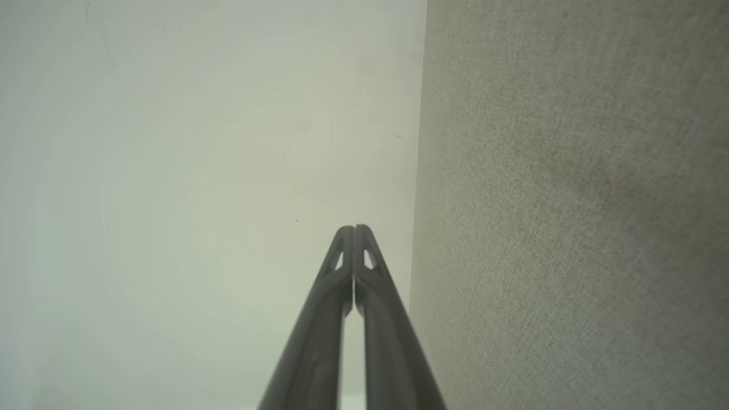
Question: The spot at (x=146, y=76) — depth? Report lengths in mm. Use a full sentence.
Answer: In camera coordinates, the spot at (x=146, y=76) has a depth of 411 mm.

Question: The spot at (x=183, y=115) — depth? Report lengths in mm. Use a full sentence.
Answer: In camera coordinates, the spot at (x=183, y=115) has a depth of 435 mm.

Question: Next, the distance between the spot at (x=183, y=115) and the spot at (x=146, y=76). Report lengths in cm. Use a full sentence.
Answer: The spot at (x=146, y=76) lies at a distance from the spot at (x=183, y=115) of about 7.4 cm.

